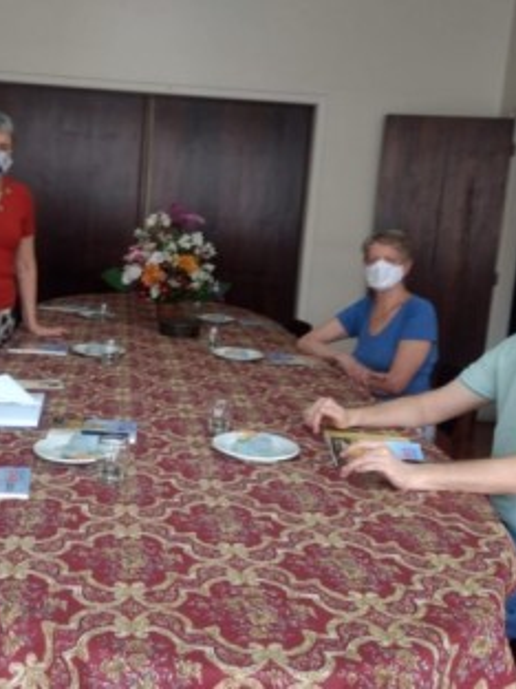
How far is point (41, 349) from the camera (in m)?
2.613
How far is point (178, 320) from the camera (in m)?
3.002
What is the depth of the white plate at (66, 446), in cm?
159.1
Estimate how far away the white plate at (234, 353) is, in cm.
265.6
